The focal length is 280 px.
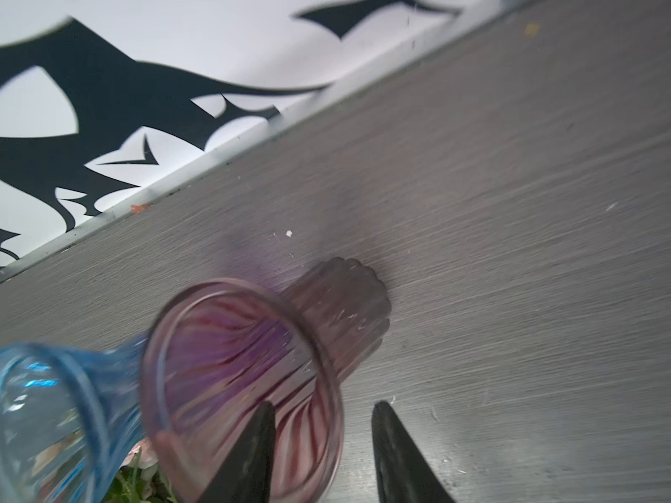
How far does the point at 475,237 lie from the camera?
288 millimetres

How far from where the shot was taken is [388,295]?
31.0 centimetres

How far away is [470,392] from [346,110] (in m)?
0.312

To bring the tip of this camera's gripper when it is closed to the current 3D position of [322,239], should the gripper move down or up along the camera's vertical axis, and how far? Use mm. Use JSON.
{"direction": "up", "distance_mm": 64}

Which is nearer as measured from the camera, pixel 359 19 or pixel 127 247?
pixel 359 19

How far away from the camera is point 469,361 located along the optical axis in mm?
288

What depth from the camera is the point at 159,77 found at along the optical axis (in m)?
0.263

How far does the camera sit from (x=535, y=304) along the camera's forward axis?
27.3 cm

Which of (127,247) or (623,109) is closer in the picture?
(623,109)

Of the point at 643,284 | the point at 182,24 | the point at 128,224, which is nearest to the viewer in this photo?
the point at 182,24

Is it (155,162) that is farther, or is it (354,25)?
(155,162)

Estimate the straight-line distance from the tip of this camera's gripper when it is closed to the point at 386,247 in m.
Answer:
0.232

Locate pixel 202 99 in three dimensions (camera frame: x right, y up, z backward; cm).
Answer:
(-14.6, 15.5, -30.5)

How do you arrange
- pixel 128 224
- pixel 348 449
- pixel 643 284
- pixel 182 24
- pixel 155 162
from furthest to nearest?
pixel 128 224, pixel 155 162, pixel 348 449, pixel 643 284, pixel 182 24

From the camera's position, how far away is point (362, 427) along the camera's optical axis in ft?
1.042

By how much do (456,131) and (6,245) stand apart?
28.02 inches

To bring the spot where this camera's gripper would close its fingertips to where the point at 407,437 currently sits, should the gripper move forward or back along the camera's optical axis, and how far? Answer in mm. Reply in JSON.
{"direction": "back", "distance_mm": 21}

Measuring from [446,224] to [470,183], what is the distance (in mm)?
44

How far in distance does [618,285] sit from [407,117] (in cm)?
24.1

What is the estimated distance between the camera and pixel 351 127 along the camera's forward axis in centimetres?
32.2

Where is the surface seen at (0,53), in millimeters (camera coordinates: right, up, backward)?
(-248, 138, -201)

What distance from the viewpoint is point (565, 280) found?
26.7 cm

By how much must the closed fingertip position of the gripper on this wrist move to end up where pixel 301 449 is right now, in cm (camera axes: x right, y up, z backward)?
(-0.8, -1.8, -1.1)

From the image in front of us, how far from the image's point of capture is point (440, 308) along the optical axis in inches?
11.64

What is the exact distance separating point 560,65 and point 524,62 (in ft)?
0.096

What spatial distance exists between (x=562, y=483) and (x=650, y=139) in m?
0.297

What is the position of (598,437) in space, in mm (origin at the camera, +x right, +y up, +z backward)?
(235, -156, -261)
